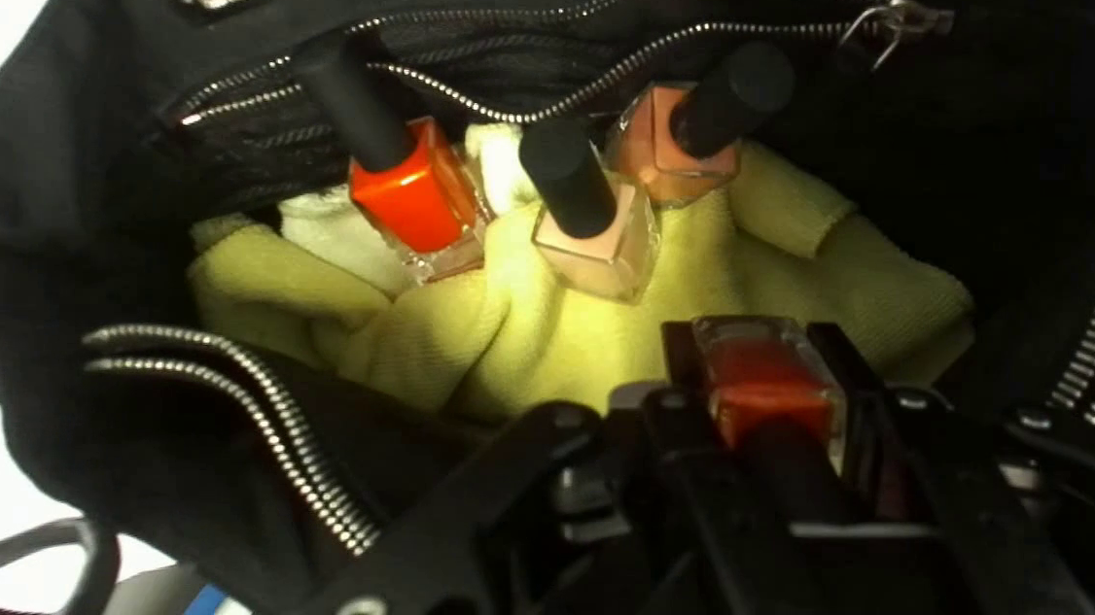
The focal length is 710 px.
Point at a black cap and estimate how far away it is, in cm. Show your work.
Location: (742, 91)
Endpoints: (710, 72), (754, 128)
Apparent span = √((754 − 710)² + (128 − 72)²) = 71 px
True span ≈ 1.6 cm
Distance from the camera = focal length × true span ÷ apparent span = 710 × 1.6 ÷ 71 = 16.0 cm
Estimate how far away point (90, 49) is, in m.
0.15
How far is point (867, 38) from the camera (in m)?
0.17
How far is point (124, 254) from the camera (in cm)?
18.9
